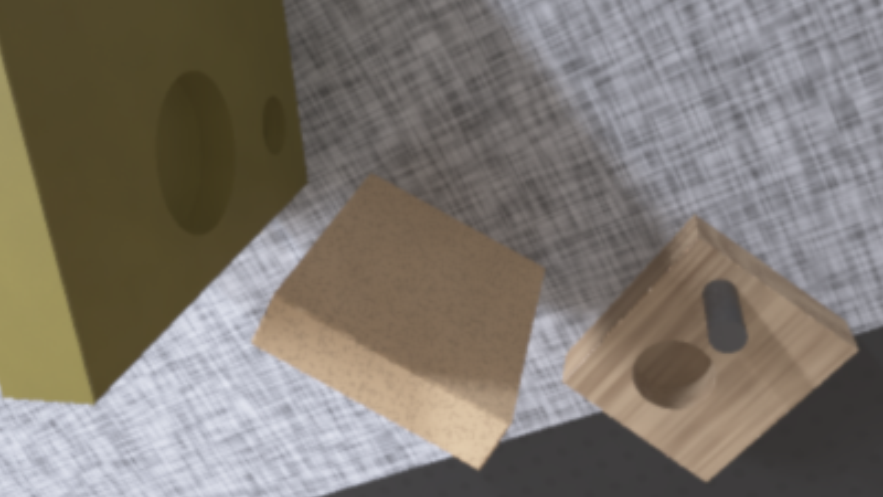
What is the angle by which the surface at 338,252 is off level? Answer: about 90°
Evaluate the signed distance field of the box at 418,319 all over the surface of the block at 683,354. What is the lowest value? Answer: about 3 centimetres
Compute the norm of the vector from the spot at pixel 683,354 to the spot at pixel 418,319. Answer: about 13 centimetres
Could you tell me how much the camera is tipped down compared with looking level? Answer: about 62°
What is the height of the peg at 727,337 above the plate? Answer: about 3 centimetres
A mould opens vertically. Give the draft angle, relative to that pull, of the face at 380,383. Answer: about 90°
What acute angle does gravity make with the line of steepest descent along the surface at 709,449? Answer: about 90°
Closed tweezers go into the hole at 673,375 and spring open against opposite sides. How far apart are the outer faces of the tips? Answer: about 3 centimetres
